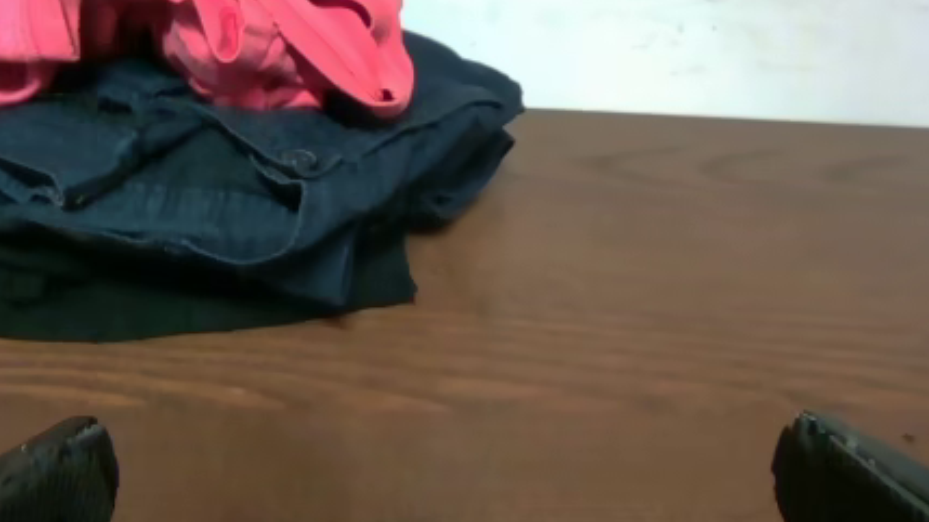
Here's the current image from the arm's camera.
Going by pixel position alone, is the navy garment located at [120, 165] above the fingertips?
Yes.
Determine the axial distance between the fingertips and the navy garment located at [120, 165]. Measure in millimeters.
Approx. 204 mm.
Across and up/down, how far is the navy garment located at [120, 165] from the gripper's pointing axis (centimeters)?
The sideways and vertical offset from the gripper's axis to the navy garment located at [120, 165] is 14.0 cm left and 4.5 cm down.
